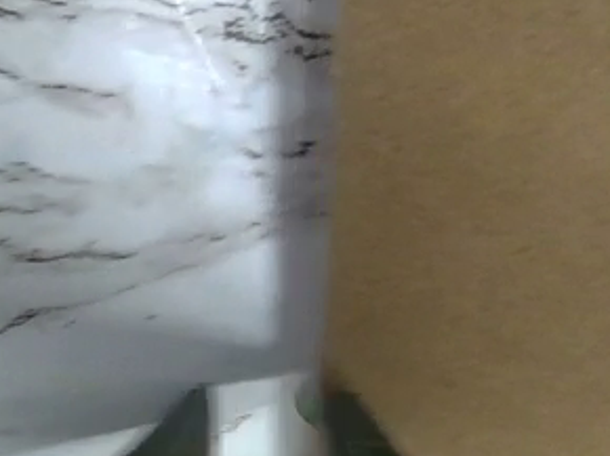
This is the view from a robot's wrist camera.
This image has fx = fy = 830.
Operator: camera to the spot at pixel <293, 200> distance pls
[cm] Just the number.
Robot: 13.7
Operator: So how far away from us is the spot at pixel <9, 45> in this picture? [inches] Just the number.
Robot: 4.1
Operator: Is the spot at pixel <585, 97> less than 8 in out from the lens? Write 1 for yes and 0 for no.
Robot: 1
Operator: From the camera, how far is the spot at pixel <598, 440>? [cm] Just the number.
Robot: 16.5
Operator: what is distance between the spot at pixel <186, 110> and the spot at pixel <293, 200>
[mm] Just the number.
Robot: 26
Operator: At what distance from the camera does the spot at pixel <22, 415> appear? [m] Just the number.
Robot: 0.135
